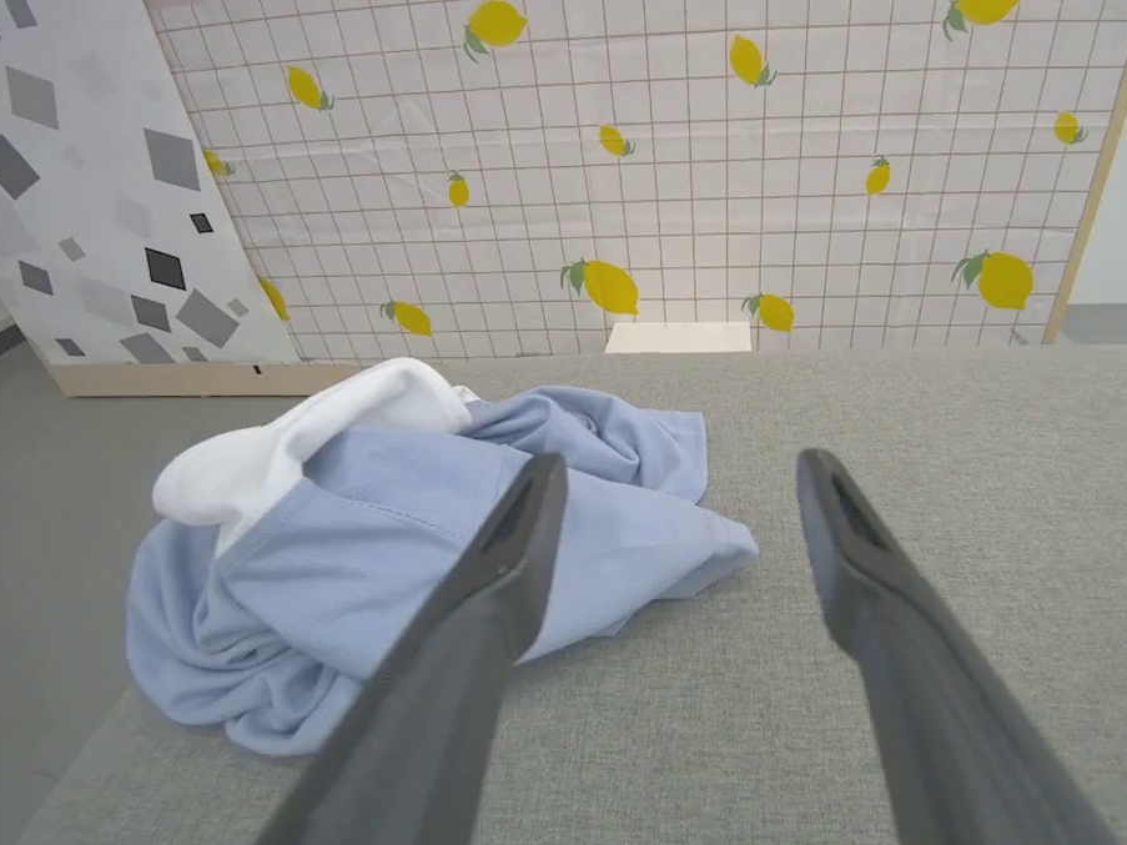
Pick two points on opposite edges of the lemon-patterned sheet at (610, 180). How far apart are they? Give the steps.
Actual span ≈ 126.2 cm
Edges: (217, 180), (1093, 180)
Span in pixels = 1093 − 217 = 876 px
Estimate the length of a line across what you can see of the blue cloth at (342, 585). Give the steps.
Actual span ≈ 28.0 cm
Edges: (131, 668), (704, 444)
Span in pixels = √((704 − 131)² + (668 − 444)²) = 615 px
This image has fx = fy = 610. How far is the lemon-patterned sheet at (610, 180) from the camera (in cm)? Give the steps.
Depth = focal length × actual span / span in pixels = 610 × 126.2 / 876 = 87.9 cm
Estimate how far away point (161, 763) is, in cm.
23.8
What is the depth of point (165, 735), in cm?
24.7
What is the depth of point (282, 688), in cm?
22.0
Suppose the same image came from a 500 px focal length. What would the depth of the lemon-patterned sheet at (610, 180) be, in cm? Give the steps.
Depth = focal length × actual span / span in pixels = 500 × 126.2 / 876 = 72.0 cm
